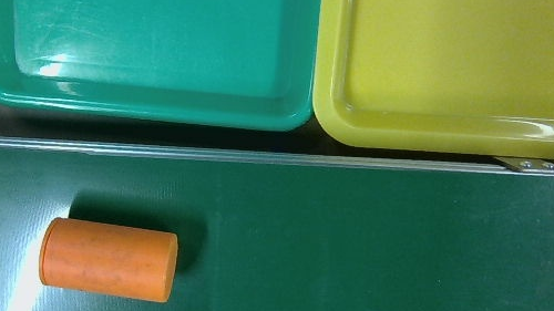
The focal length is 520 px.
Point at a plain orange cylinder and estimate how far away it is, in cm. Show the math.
Position in the image: (112, 259)
Edge pixels: (41, 250), (174, 268)
Apparent size = sqrt((174 - 41)^2 + (268 - 250)^2) = 134 px
Real size ≈ 8.3 cm
Distance from the camera = focal length * real size / apparent size = 520 * 8.3 / 134 = 32.2 cm
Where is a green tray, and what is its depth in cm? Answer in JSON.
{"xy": [178, 18], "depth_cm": 37.7}
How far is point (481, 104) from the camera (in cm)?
38.3
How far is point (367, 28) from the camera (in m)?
0.372
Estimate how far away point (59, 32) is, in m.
0.384
